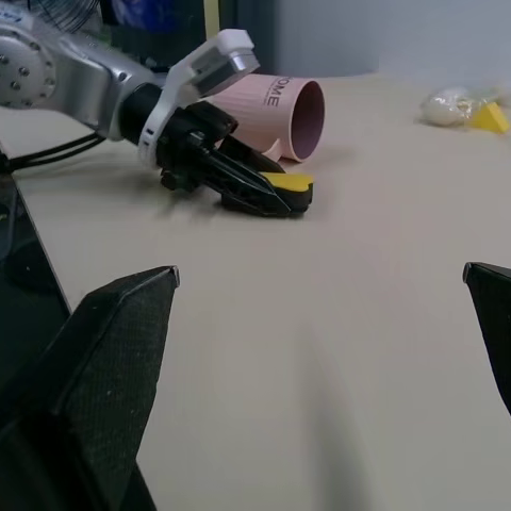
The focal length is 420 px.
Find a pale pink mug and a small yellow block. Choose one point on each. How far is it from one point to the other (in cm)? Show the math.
Pale pink mug: at (279, 111), depth ≈ 36.0 cm
Small yellow block: at (489, 117), depth ≈ 58.6 cm
Offset across the image ≈ 28.9 cm
Depth offset = 58.6 − 36.0 = 22.6 cm
Straight-line distance = √(offset across the image² + depth offset²) = √(28.9² + 22.6²) = 36.7 cm
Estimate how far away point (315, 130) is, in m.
0.434
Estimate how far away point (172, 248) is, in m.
0.286
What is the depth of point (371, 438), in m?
0.176
